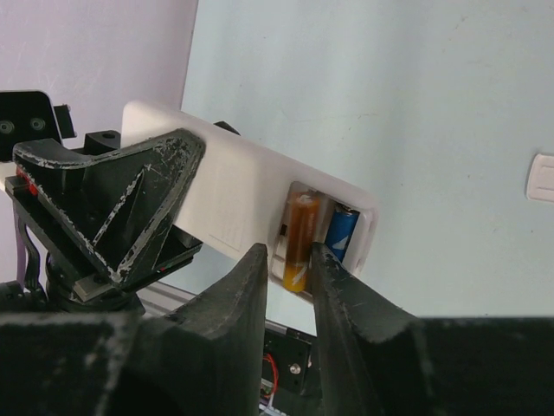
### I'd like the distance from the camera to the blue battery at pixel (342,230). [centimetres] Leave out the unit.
14

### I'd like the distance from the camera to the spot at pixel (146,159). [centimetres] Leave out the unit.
17

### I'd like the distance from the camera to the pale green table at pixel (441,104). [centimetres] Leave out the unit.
45

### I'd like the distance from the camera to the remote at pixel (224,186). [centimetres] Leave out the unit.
16

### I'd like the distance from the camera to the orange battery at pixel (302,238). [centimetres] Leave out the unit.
14

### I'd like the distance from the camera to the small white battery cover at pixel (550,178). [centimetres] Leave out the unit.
38

